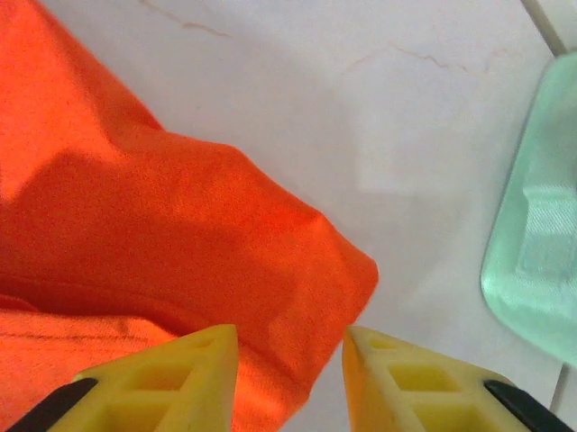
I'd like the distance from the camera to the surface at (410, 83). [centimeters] Measured from the camera, the surface at (410, 83) is 23.5 cm away.
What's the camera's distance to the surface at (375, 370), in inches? Along the camera's viewing axis, the surface at (375, 370) is 2.7 in out.
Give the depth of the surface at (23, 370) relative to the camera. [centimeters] The surface at (23, 370) has a depth from the camera of 13.5 cm.
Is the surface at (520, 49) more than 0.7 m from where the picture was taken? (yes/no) no
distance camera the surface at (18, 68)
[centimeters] From the lens, the surface at (18, 68) is about 13.0 cm away.
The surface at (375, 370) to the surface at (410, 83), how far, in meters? In the real scene, the surface at (375, 370) and the surface at (410, 83) are separated by 0.215 m, point to point.
